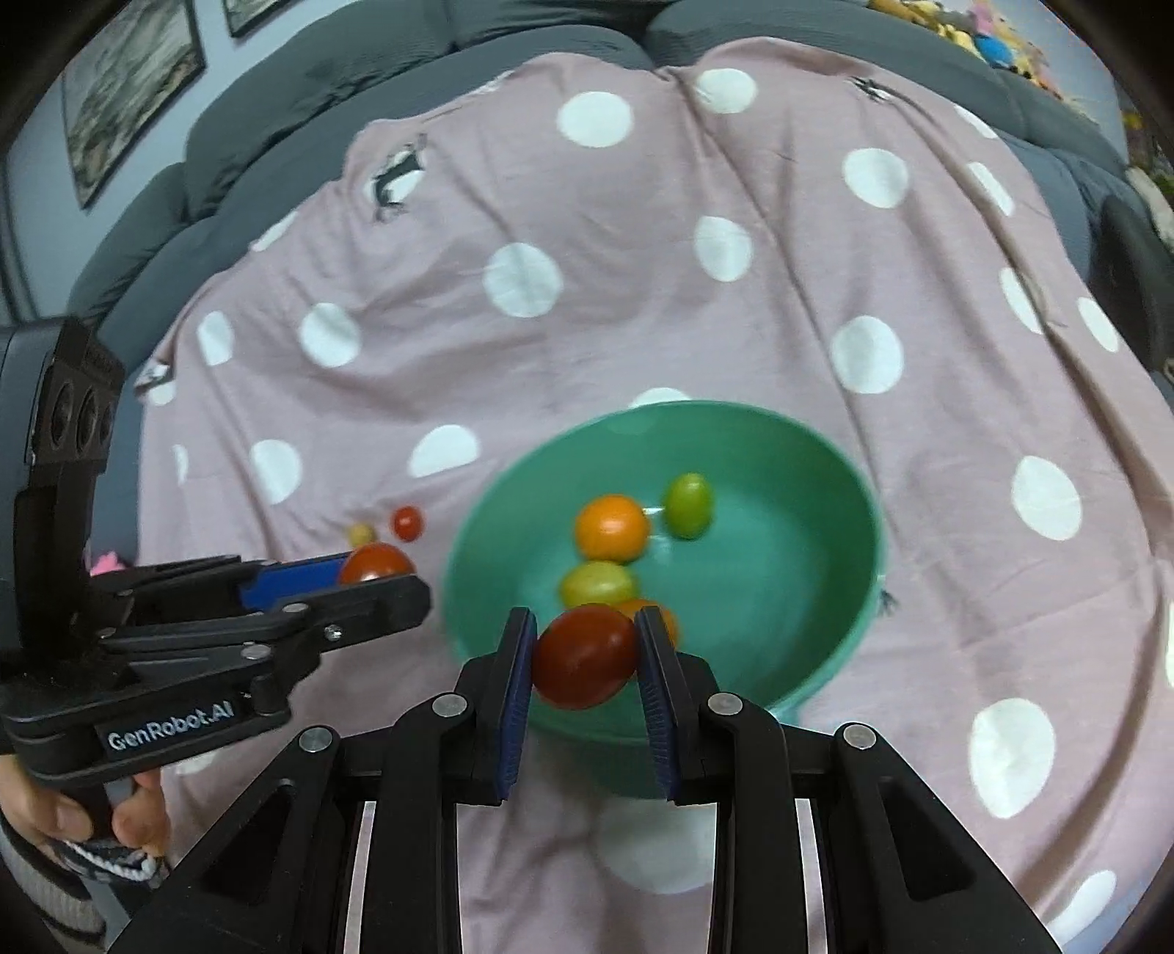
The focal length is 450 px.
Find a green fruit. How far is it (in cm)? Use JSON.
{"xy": [690, 494], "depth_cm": 26.1}
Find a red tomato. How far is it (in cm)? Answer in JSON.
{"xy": [585, 657], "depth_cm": 10.4}
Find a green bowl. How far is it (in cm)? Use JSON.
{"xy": [776, 594], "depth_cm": 23.3}
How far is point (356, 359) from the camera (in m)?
0.385
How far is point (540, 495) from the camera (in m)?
0.272
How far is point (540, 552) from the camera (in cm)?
27.8
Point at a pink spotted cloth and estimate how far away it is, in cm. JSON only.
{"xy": [544, 253], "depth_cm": 35.5}
